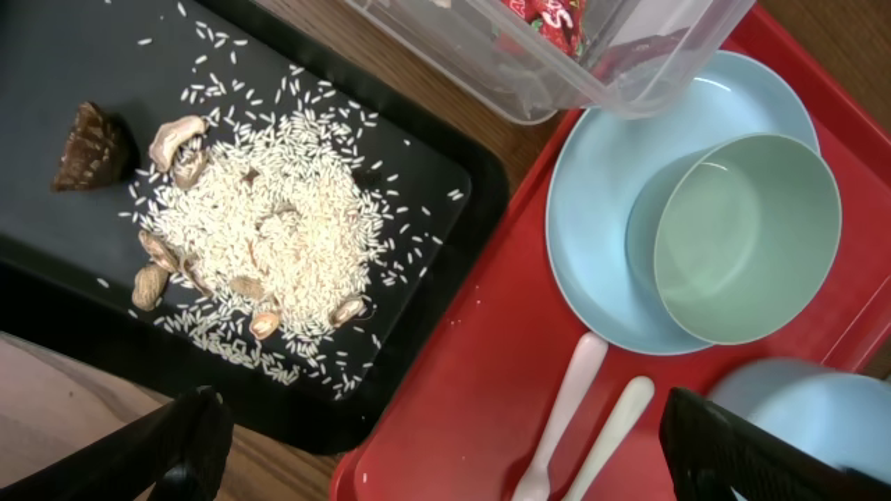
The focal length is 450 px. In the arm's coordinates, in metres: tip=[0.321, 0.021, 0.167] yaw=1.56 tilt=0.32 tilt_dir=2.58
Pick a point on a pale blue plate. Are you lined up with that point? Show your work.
Pale blue plate: pixel (741, 102)
Where the gripper would land: (392, 254)
Gap right in the image ≈ 0.212 m
Gap up in the image ≈ 0.093 m
Image right, in the arm's axes = (cos(yaw), sin(yaw)) = (cos(1.56), sin(1.56)) = (0.011, 1.000)
Image up, in the arm's axes = (-sin(yaw), cos(yaw)) = (-1.000, 0.011)
Move = gap right * image right + gap up * image up = 0.212 * (0.011, 1.000) + 0.093 * (-1.000, 0.011) = (-0.091, 0.213) m
Goal = tip + move = (0.321, 0.021) + (-0.091, 0.213) = (0.230, 0.234) m
Distance to move = sqrt((-0.091)^2 + 0.213^2) = 0.232 m
Lined up (within 0.02 m)? 0.232 >= 0.02, so no
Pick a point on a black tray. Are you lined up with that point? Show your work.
Black tray: pixel (73, 57)
Where the gripper would land: (392, 254)
Gap right in the image ≈ -0.156 m
Gap up in the image ≈ 0.101 m
Image right, in the arm's axes = (cos(yaw), sin(yaw)) = (cos(1.56), sin(1.56)) = (0.011, 1.000)
Image up, in the arm's axes = (-sin(yaw), cos(yaw)) = (-1.000, 0.011)
Move = gap right * image right + gap up * image up = -0.156 * (0.011, 1.000) + 0.101 * (-1.000, 0.011) = (-0.103, -0.155) m
Goal = tip + move = (0.321, 0.021) + (-0.103, -0.155) = (0.218, -0.134) m
Distance to move = sqrt((-0.103)^2 + (-0.155)^2) = 0.186 m
Lined up (within 0.02 m)? 0.186 >= 0.02, so no
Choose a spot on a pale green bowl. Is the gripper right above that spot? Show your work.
Pale green bowl: pixel (734, 224)
Where the gripper would land: (392, 254)
Gap right in the image ≈ 0.224 m
Gap up in the image ≈ 0.016 m
Image right, in the arm's axes = (cos(yaw), sin(yaw)) = (cos(1.56), sin(1.56)) = (0.011, 1.000)
Image up, in the arm's axes = (-sin(yaw), cos(yaw)) = (-1.000, 0.011)
Move = gap right * image right + gap up * image up = 0.224 * (0.011, 1.000) + 0.016 * (-1.000, 0.011) = (-0.014, 0.224) m
Goal = tip + move = (0.321, 0.021) + (-0.014, 0.224) = (0.307, 0.245) m
Distance to move = sqrt((-0.014)^2 + 0.224^2) = 0.224 m
Lined up (within 0.02 m)? 0.224 >= 0.02, so no
